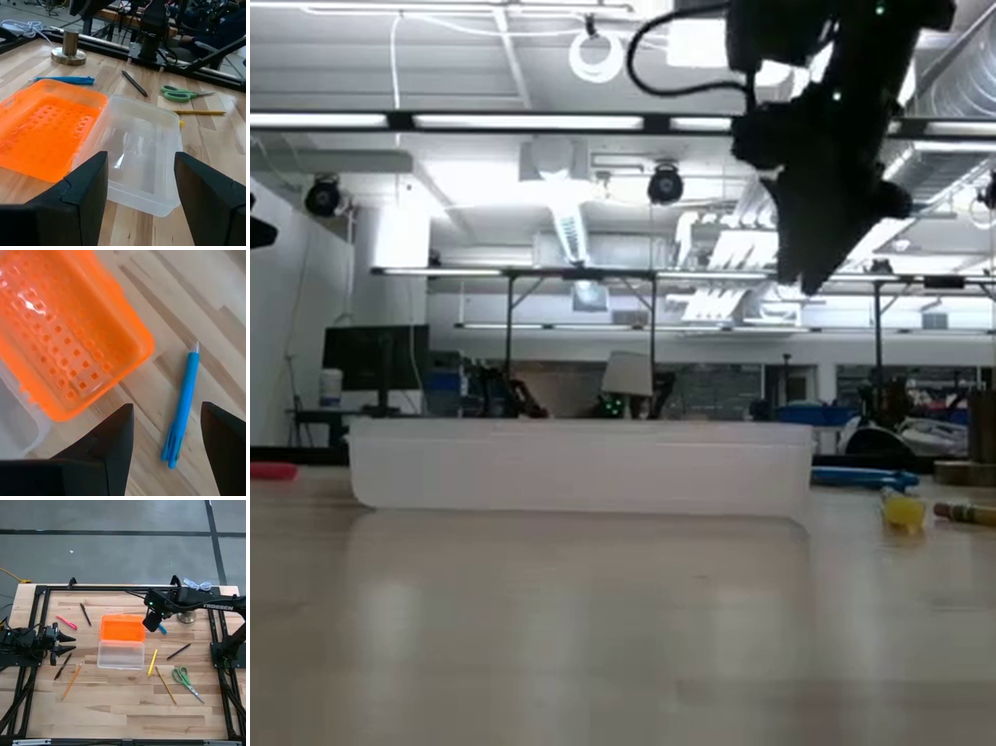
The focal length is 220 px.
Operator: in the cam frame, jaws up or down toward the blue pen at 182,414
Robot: down
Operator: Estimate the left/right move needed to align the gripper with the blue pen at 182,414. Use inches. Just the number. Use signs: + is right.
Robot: 1.2
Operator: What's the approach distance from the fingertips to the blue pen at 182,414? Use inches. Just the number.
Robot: 4.6
